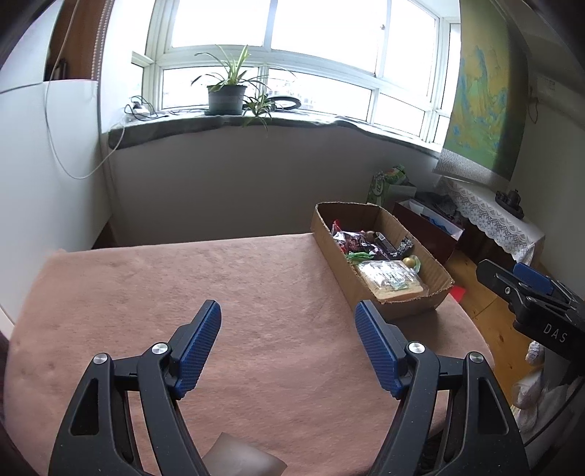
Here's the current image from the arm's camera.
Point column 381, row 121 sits 61.9 inches from the camera.
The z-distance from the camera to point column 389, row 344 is 3.0 inches.
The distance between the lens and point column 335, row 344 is 10.3 inches.
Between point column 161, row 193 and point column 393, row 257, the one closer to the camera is point column 393, row 257.
